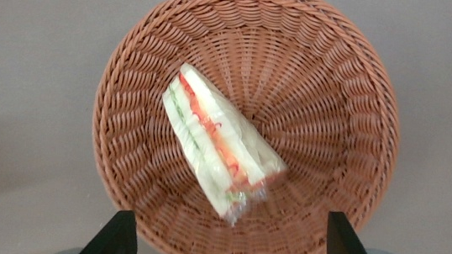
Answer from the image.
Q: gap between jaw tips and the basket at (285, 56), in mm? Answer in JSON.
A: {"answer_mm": 209}
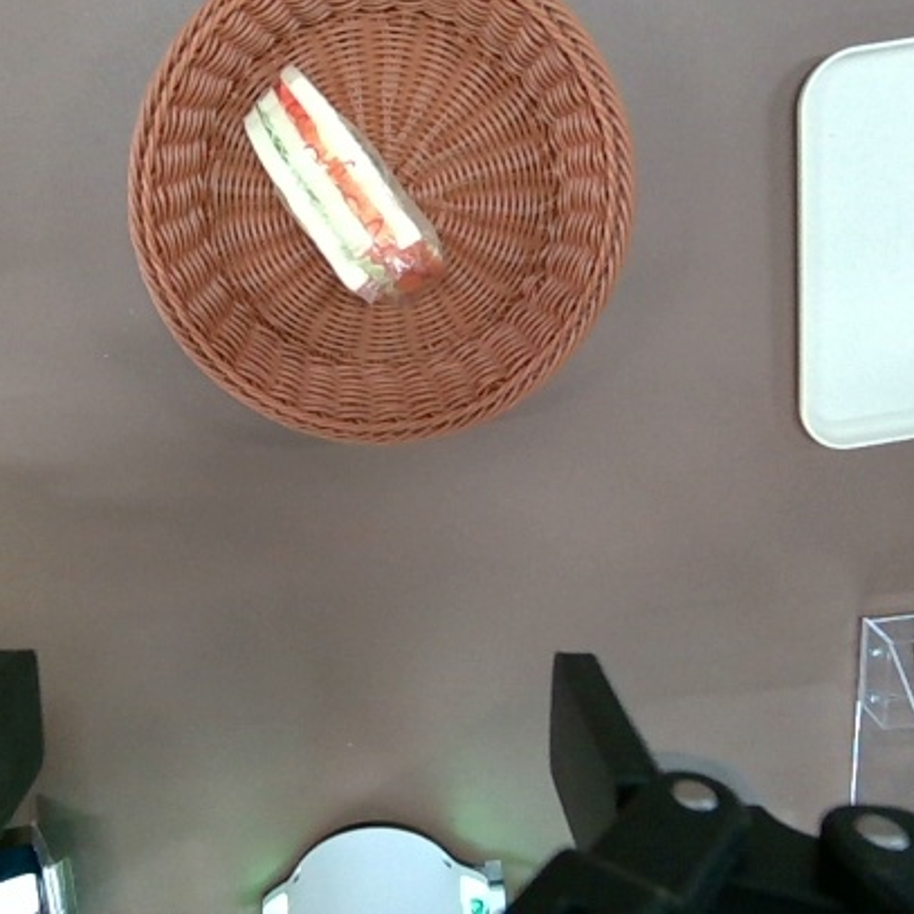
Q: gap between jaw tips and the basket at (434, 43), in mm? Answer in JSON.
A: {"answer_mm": 441}
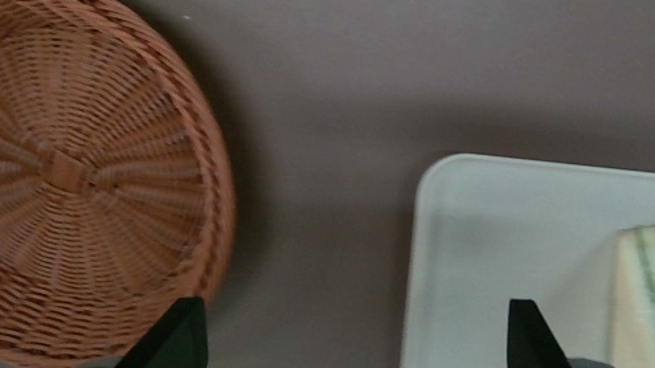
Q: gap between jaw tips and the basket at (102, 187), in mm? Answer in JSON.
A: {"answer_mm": 314}
